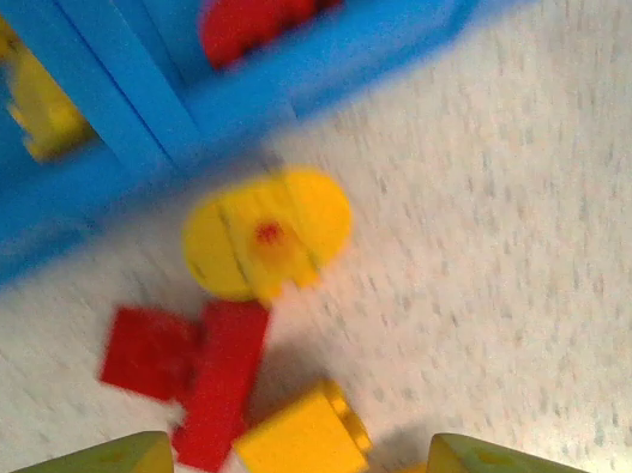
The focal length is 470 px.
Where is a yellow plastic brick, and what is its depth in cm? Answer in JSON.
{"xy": [304, 452], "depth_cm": 16.8}
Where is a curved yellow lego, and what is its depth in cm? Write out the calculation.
Location: (269, 232)
Edge pixels: (191, 270), (347, 202)
Span in pixels = √((347 - 191)² + (270 - 202)²) = 170 px
True span ≈ 6.1 cm
Depth = focal length × true span / span in pixels = 470 × 6.1 / 170 = 16.9 cm
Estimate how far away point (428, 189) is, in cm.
19.7
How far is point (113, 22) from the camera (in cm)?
11.4
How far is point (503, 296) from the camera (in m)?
0.195
